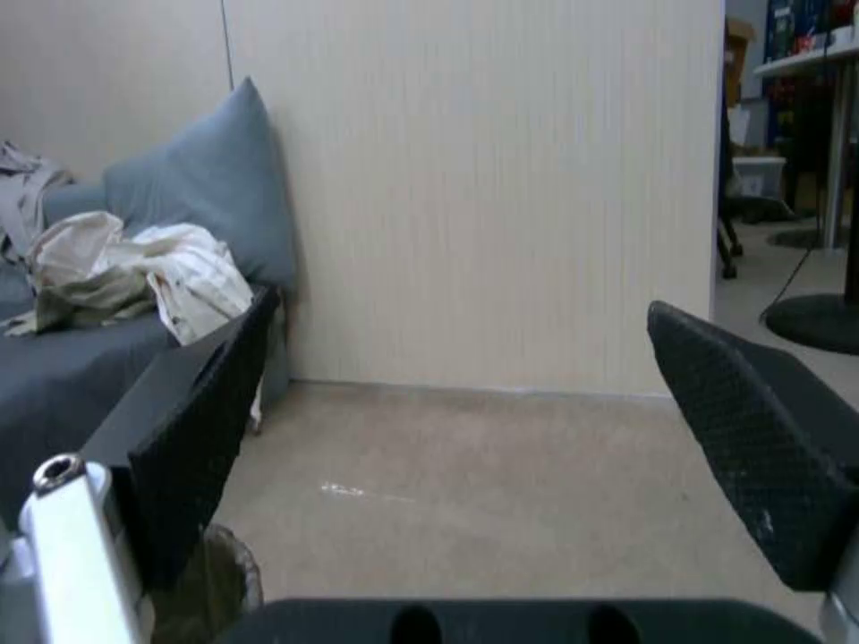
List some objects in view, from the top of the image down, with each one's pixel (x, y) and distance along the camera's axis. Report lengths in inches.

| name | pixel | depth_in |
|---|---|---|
| blue-gray pillow | [222, 174] | 46.8 |
| gray sofa | [223, 174] | 46.8 |
| clear plastic bin | [758, 176] | 114.3 |
| blue-gray pillow | [60, 203] | 56.6 |
| white cloth | [193, 278] | 41.8 |

